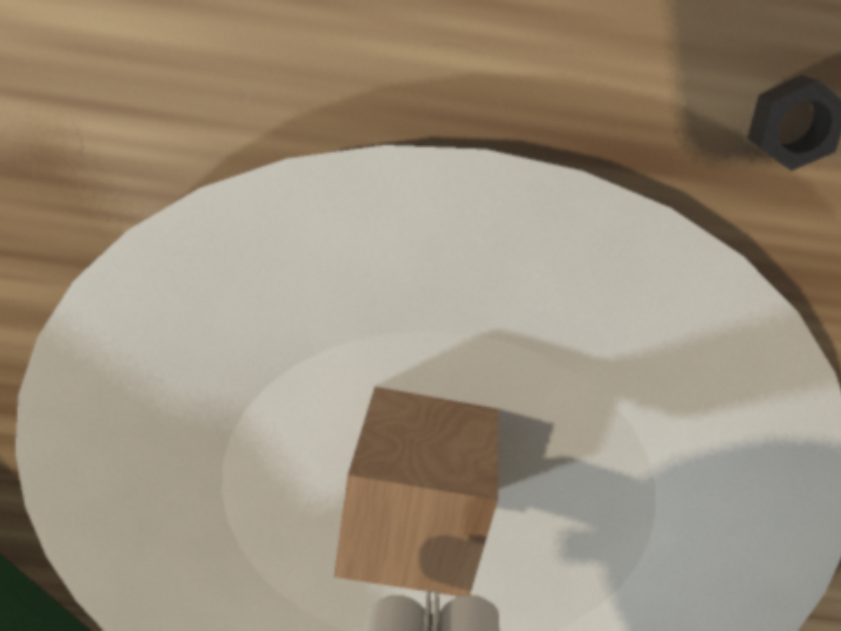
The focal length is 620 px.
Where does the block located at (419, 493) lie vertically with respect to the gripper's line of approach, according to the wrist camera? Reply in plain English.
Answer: Nudge it 1.4 centimeters up.
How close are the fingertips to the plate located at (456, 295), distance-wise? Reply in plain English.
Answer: My estimate: 5.6 centimeters.
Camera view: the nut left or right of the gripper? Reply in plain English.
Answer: right
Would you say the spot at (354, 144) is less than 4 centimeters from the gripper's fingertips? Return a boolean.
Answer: false
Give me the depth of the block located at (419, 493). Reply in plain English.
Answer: The camera is 11.2 centimeters from the block located at (419, 493).
